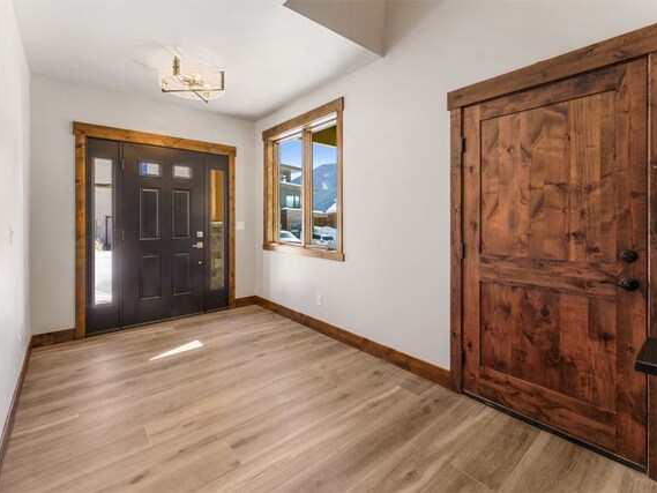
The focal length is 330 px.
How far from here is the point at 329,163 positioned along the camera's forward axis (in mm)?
3783

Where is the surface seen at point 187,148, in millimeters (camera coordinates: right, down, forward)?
(-1801, -1254, 4247)

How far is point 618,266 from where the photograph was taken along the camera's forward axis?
1.77 meters

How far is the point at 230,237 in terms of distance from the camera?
4.71 m

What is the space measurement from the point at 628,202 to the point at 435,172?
1161 mm

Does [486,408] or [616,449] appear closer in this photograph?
[616,449]

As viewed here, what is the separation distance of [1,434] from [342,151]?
10.5 ft

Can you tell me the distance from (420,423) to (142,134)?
411 centimetres

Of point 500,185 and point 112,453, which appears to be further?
point 500,185

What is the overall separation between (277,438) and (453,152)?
2223mm

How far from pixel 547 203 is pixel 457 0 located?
1629 millimetres

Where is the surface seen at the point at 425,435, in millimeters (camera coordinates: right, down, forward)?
(574, 1121, 1969)

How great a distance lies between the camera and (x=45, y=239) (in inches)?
133

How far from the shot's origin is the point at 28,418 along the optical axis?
211 cm

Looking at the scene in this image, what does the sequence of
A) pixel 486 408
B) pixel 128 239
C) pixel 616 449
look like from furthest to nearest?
pixel 128 239, pixel 486 408, pixel 616 449

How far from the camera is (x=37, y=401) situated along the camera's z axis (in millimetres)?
2319

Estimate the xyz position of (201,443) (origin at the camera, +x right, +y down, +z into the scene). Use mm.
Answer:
(-723, 1125, 1892)

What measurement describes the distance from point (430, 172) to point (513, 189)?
2.10ft

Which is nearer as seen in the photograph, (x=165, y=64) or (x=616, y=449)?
(x=616, y=449)

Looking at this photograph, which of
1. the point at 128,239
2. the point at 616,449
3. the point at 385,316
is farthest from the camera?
the point at 128,239

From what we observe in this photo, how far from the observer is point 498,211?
2.23 meters

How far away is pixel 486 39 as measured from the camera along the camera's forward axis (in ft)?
7.41

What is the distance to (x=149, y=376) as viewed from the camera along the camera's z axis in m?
2.69
